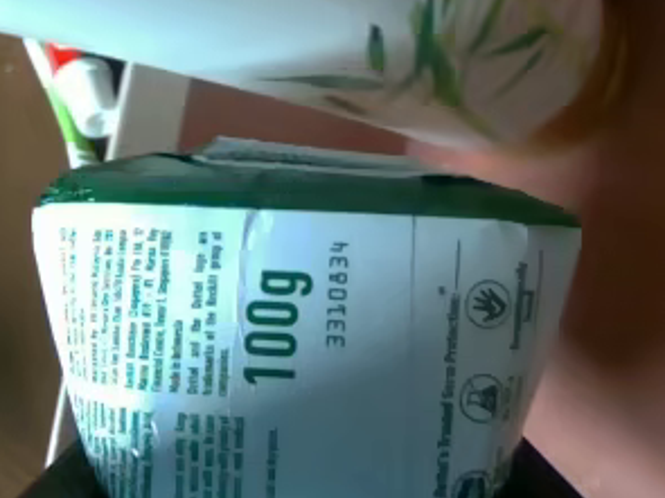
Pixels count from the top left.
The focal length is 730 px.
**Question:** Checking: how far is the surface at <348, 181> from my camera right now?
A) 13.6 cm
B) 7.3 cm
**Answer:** B

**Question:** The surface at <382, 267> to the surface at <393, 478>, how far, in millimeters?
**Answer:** 20 mm.

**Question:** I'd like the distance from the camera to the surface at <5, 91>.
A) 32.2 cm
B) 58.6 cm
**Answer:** A

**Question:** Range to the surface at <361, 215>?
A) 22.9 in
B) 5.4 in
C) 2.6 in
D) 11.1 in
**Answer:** C

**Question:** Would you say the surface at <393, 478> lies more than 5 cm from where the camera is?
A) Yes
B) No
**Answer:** A

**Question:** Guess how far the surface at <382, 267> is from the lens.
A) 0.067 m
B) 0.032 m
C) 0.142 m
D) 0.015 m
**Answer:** A

